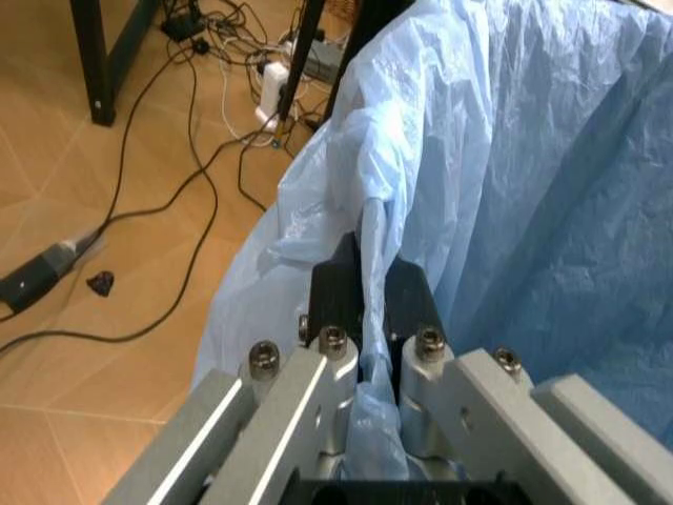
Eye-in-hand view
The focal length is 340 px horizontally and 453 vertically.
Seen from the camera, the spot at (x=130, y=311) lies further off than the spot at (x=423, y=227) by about 635 millimetres.
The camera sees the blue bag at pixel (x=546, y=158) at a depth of 170 millimetres.
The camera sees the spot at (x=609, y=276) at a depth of 181 millimetres.
